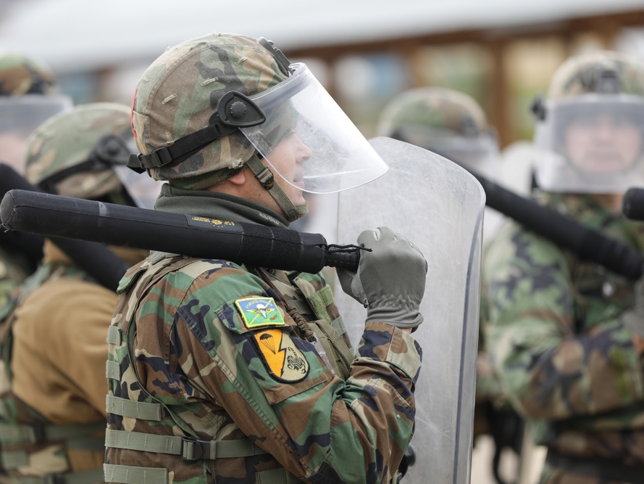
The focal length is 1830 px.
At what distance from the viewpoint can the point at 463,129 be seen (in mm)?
11251

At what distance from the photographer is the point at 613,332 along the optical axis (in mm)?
6983

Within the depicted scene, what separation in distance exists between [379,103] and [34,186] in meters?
17.4

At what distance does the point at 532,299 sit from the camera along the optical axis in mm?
7251

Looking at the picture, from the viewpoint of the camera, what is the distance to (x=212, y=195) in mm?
4287

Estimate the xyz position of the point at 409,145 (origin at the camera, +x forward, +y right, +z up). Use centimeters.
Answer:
(486, 23, 26)

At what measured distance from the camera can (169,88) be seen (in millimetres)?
4155

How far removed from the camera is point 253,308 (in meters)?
3.86

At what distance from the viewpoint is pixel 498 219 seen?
1200cm

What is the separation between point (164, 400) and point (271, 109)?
0.74 metres

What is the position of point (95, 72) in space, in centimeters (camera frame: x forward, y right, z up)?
(2922, -361, 270)

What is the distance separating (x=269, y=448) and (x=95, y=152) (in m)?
2.65

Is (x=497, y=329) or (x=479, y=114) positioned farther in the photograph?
(x=479, y=114)

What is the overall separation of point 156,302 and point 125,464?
40 centimetres

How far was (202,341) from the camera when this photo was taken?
3824 mm

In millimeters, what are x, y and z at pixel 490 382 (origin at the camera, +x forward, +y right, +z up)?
(9837, 905, -757)

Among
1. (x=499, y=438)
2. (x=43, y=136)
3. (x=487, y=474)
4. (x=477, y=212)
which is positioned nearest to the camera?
(x=477, y=212)

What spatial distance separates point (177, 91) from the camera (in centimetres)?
415

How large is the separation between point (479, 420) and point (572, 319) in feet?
9.38

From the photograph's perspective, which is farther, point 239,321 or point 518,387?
point 518,387

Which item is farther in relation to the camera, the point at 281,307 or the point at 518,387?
the point at 518,387

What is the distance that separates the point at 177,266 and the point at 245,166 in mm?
335

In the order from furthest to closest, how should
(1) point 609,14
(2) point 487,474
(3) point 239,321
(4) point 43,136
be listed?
(1) point 609,14 → (2) point 487,474 → (4) point 43,136 → (3) point 239,321
